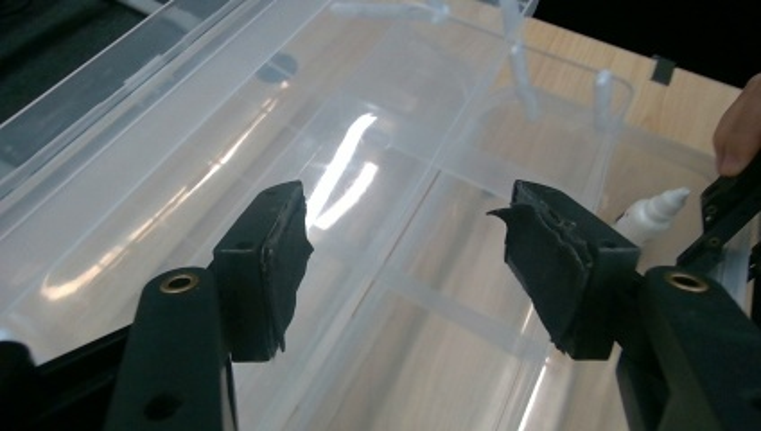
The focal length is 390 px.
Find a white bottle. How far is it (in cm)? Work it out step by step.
Location: (645, 219)
Endpoints: (643, 200), (668, 225)
Span in the image = √((668 − 643)² + (225 − 200)²) = 35 px
Real span ≈ 2.5 cm
Distance from the camera = focal length × real span ÷ span in the image = 390 × 2.5 ÷ 35 = 27.9 cm
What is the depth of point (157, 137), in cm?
39.9
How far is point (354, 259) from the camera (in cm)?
33.9
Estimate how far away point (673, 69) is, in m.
0.47
